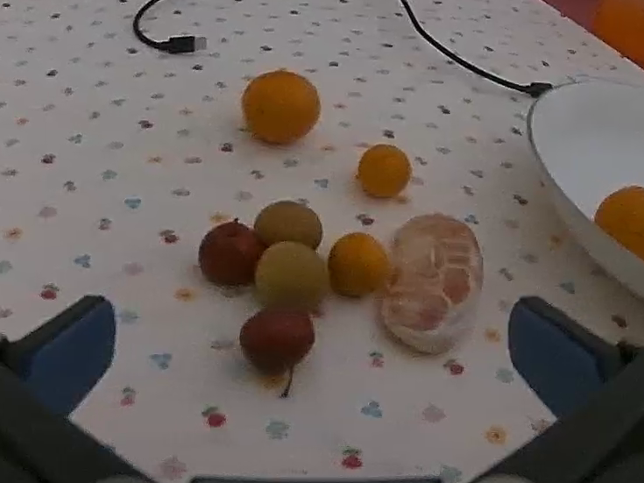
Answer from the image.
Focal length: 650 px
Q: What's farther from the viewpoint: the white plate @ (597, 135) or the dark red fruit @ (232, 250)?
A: the white plate
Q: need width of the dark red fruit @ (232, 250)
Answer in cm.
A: Looks like 2.2 cm.
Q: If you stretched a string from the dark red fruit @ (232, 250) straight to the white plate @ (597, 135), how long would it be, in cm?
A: About 23.3 cm, straight-line.
